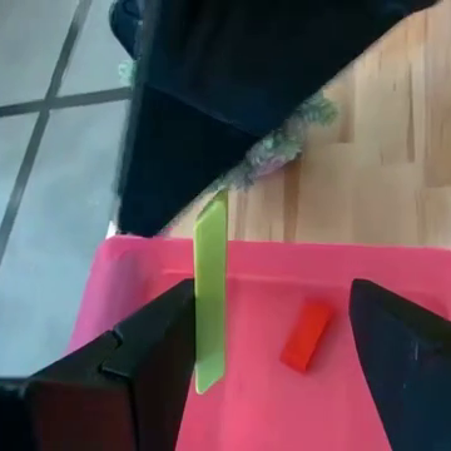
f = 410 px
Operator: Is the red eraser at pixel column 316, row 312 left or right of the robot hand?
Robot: right
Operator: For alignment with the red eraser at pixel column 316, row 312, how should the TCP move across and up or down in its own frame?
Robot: 0.040m right and 0.099m down
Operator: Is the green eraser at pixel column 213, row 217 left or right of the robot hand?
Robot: left
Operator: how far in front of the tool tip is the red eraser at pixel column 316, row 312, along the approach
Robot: approx. 0.155m
